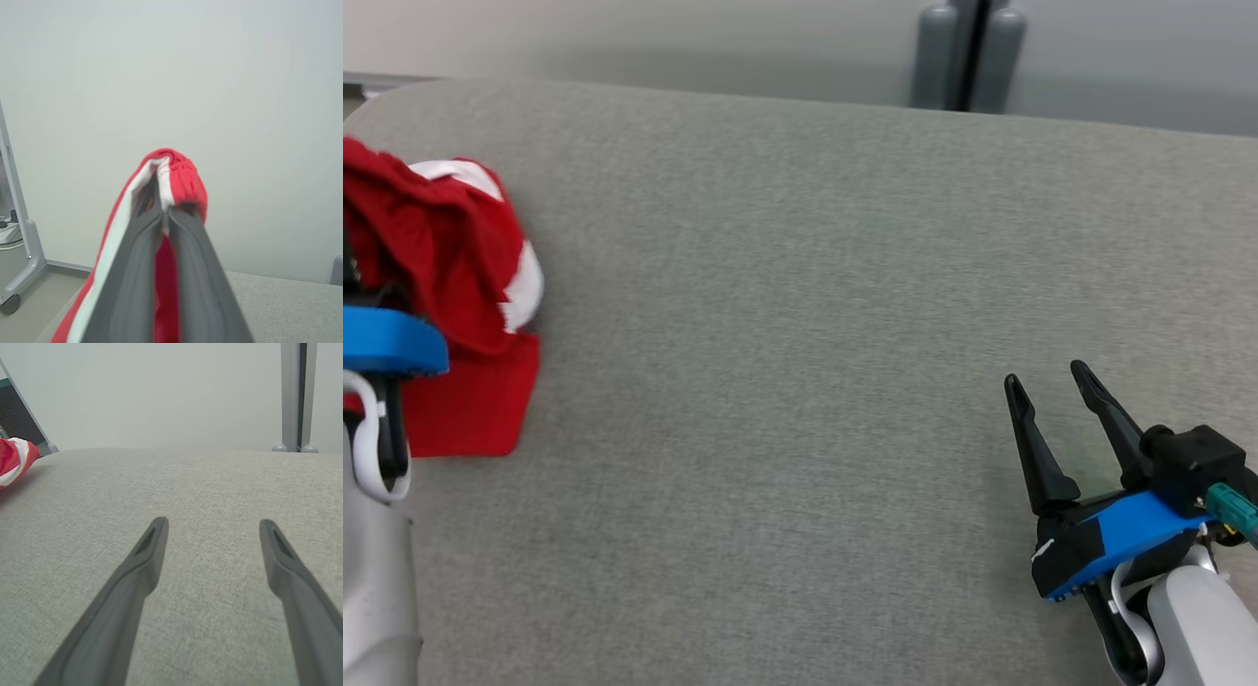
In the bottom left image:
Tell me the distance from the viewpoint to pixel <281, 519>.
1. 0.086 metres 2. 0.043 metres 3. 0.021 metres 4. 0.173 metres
4.
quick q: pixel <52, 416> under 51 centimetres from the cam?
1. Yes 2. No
2.
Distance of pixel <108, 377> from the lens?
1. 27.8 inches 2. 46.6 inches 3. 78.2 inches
1.
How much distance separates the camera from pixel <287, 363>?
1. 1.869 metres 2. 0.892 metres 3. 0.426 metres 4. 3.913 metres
3.
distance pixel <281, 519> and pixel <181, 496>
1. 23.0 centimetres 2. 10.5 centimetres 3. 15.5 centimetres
2.
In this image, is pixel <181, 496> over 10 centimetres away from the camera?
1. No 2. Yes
2.
